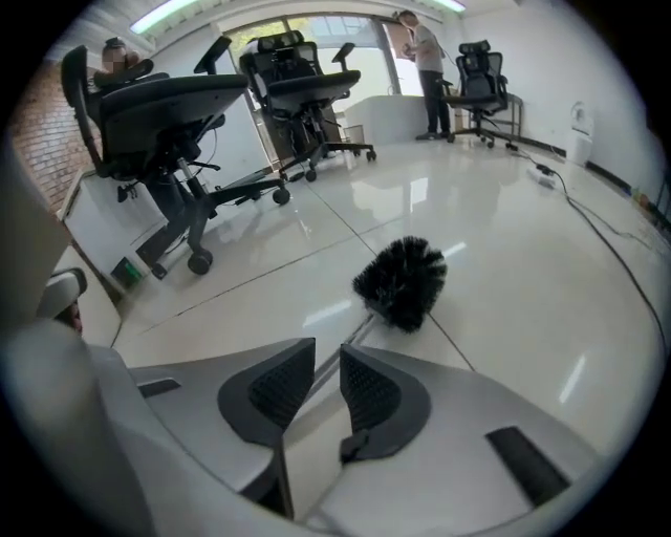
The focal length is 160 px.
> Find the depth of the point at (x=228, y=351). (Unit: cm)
around 17.8 centimeters
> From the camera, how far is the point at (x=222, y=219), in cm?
around 75.0 centimeters
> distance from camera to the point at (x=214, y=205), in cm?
around 53.4 centimeters
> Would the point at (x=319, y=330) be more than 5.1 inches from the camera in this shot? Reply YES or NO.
YES
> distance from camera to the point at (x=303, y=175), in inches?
around 38.4 inches
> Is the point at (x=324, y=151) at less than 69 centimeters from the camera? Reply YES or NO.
NO
